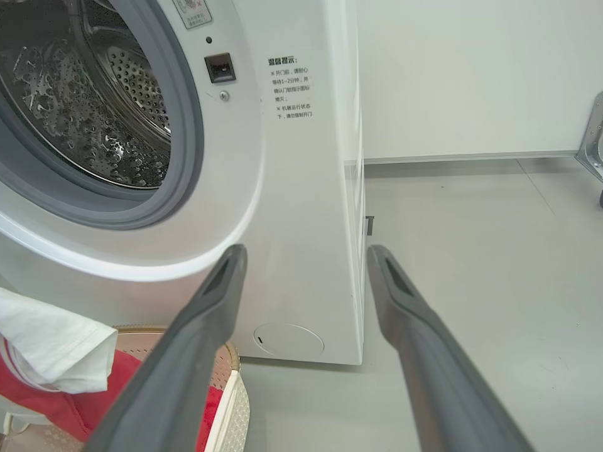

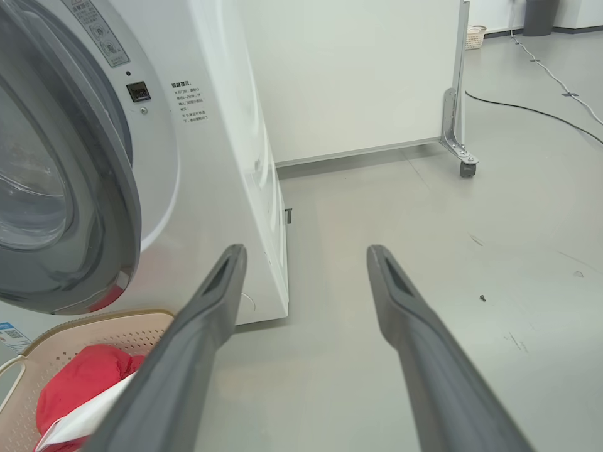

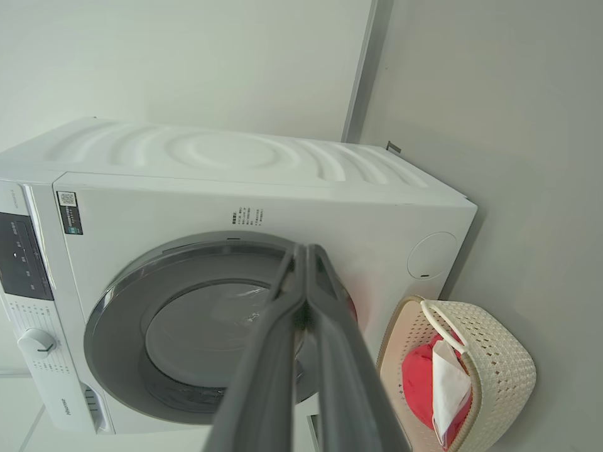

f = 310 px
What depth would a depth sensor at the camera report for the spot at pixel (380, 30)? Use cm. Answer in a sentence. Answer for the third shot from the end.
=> The spot at pixel (380, 30) sits 67 cm from the camera.
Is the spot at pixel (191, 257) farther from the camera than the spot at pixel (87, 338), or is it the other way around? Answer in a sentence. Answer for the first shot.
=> Comparing how far the spot at pixel (191, 257) and the spot at pixel (87, 338) are from the camera, the farther is the spot at pixel (191, 257).
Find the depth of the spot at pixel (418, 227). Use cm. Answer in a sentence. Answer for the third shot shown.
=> The spot at pixel (418, 227) appears at a camera distance of 49 cm.
